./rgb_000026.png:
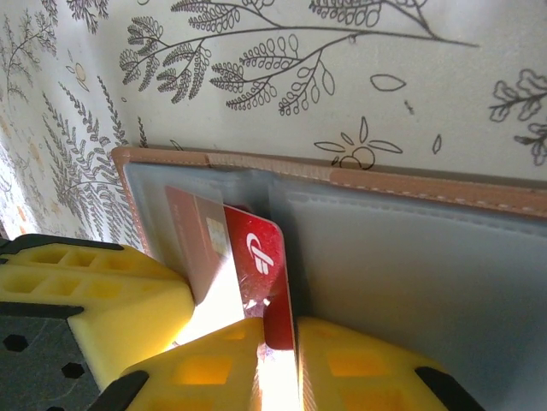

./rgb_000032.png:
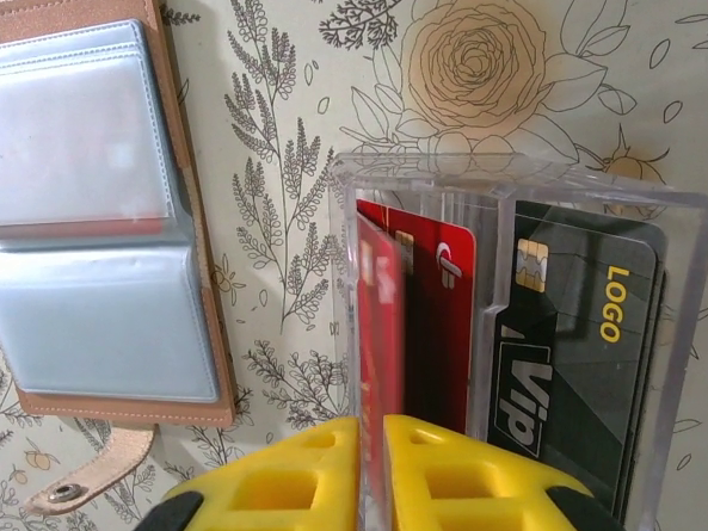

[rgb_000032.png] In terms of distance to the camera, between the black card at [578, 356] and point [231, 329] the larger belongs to point [231, 329].
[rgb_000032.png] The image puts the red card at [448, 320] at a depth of 11.0 centimetres.
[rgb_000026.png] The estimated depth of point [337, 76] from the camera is 6.7 centimetres.
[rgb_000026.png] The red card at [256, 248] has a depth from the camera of 8.6 centimetres.
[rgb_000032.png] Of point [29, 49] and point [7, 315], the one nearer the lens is point [29, 49].
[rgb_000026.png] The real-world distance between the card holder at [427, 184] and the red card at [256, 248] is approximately 4.4 centimetres.
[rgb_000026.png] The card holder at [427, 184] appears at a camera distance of 6.2 centimetres.
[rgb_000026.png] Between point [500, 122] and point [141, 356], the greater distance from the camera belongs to point [141, 356].
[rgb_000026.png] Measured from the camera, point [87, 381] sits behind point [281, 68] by 2.6 centimetres.
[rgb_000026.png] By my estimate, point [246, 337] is 7.7 centimetres from the camera.
